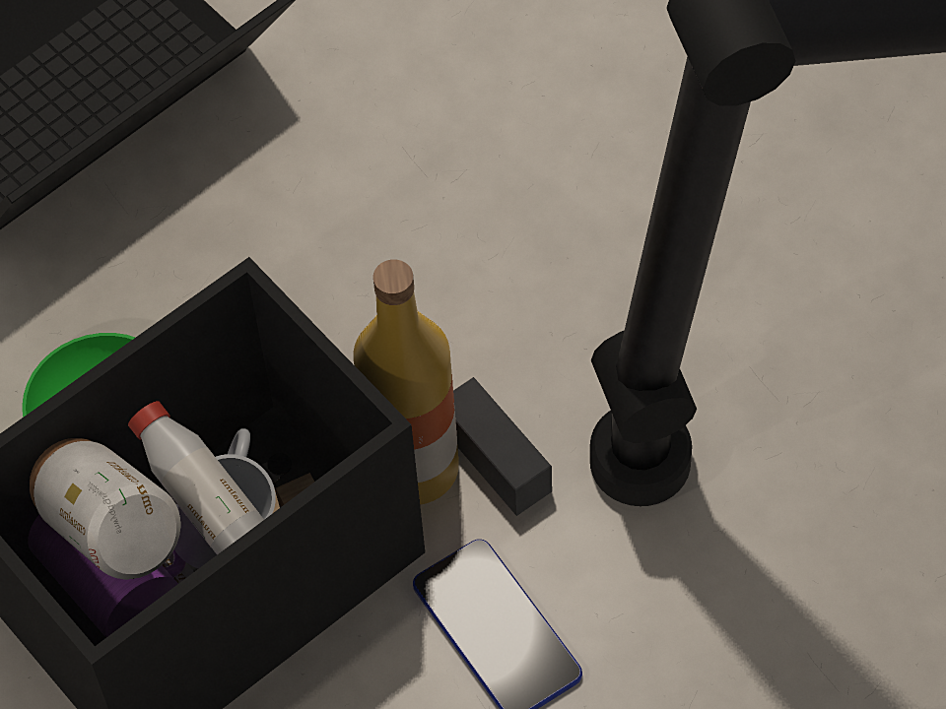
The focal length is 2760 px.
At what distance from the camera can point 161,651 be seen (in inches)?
80.94

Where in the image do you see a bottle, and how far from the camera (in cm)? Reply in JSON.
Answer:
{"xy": [412, 375], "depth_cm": 212.4}

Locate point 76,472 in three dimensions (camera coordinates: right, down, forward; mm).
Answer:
(-298, 89, 2074)

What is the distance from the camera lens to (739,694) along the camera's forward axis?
220.0 cm

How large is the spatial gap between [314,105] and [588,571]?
52.9cm

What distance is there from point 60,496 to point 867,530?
2.186 feet

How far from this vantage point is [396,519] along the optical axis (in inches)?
86.05

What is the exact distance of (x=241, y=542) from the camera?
2.04 m

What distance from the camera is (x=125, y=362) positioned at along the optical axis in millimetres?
2124

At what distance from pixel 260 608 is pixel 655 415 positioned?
1.127ft

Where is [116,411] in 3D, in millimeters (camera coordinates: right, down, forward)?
(-280, 45, 2166)

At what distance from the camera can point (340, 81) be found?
251.6 centimetres

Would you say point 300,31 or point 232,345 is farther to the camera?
point 300,31

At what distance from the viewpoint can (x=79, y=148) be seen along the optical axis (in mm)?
2273

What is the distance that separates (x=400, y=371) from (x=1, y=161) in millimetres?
540

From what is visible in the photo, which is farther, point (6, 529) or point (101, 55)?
point (101, 55)

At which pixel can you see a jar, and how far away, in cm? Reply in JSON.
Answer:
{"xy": [104, 508], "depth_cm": 202.0}

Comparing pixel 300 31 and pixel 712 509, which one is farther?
pixel 300 31

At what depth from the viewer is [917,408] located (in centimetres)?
232.5
